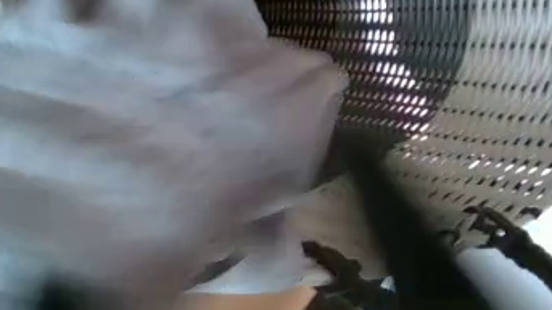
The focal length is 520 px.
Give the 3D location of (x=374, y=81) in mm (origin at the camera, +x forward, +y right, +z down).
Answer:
(572, 101, -78)

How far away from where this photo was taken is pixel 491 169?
17.30 inches

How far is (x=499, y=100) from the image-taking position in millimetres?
491

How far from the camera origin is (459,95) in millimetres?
514

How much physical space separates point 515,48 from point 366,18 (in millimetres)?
152

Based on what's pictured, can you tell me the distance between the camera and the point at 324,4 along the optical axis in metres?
0.60

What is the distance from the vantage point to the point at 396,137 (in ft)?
1.67

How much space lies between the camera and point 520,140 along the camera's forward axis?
1.488 feet

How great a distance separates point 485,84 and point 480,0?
0.08 meters

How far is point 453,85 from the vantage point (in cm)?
52.4

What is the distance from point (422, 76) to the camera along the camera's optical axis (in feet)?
1.79

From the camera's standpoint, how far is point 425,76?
1.783ft

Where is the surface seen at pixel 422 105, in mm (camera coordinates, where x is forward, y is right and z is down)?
(529, 139, -48)

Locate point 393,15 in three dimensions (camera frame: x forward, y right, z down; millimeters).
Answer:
(562, 119, -145)
